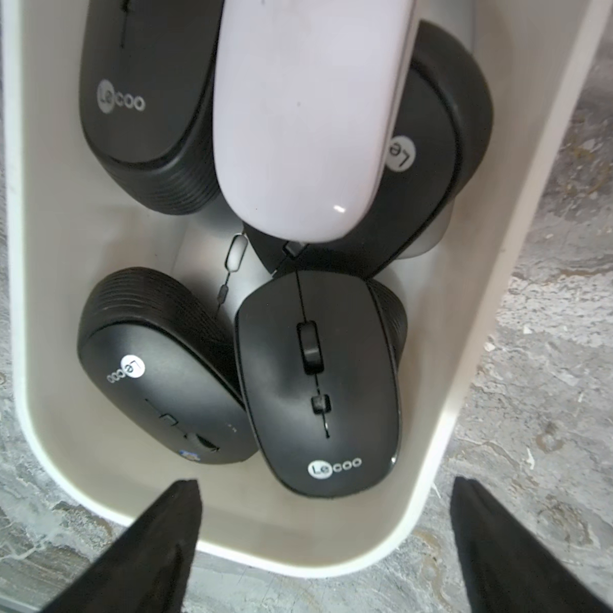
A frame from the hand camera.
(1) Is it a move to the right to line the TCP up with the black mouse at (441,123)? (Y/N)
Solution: Y
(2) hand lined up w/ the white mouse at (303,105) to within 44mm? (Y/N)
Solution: N
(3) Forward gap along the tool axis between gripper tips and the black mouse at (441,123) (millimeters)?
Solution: About 54mm
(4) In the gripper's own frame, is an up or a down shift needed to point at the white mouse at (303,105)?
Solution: Up
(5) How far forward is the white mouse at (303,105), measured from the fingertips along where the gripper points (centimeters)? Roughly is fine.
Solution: About 4cm
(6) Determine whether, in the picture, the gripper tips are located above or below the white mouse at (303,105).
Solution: Below
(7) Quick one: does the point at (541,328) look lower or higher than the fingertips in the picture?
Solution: Higher
